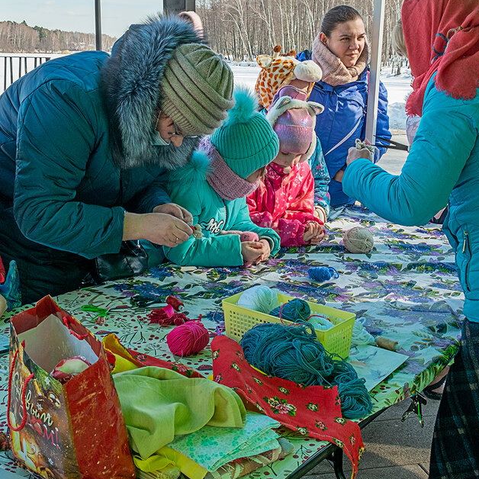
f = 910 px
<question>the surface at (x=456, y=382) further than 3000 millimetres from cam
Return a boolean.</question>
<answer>False</answer>
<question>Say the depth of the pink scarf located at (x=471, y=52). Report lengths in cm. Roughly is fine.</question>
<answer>Around 202 centimetres</answer>
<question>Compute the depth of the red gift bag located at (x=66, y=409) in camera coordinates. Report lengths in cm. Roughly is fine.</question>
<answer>Around 153 centimetres</answer>
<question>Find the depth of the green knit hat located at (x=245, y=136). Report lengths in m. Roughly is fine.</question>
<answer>Around 2.75 metres</answer>
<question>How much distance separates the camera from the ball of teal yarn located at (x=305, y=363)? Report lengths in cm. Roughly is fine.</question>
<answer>Around 186 centimetres</answer>
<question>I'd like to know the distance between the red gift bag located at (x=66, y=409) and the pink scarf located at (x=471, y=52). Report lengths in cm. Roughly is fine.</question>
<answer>Around 115 centimetres</answer>
